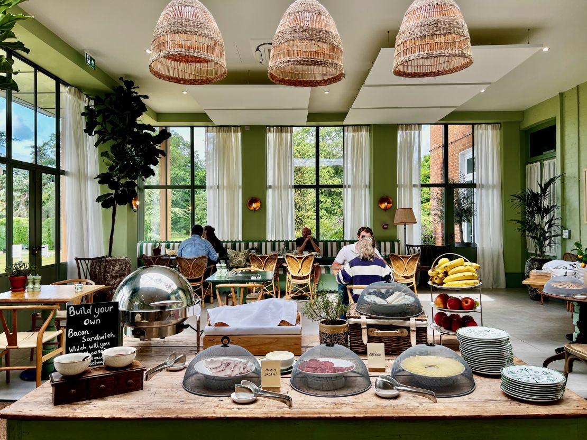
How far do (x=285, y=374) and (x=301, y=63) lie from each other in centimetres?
171

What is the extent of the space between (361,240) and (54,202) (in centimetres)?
501

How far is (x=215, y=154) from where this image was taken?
10133 mm

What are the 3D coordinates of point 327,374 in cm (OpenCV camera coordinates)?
(14, 65, 173)

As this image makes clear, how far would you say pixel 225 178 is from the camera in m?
10.1

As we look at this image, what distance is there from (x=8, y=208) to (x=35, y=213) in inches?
25.8

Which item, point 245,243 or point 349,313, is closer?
point 349,313

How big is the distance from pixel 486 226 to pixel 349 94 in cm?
469

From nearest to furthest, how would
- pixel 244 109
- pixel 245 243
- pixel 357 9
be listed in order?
pixel 357 9
pixel 244 109
pixel 245 243

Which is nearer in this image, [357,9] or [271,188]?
[357,9]

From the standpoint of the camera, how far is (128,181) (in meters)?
7.04

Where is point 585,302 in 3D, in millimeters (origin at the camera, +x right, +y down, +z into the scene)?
(3192, 909, 4492)

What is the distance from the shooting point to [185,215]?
10336 mm

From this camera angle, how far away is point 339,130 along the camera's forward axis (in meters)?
10.3

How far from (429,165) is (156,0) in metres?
7.50

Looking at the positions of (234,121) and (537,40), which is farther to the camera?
(234,121)

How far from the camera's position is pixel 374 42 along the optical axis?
596 cm

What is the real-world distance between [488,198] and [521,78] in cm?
331

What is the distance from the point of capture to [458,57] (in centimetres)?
249

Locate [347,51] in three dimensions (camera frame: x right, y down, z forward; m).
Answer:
(0.82, -2.58, 6.27)

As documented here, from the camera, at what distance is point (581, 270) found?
457 centimetres

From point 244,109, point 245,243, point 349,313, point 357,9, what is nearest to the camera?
point 349,313

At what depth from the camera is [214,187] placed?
10.1 m
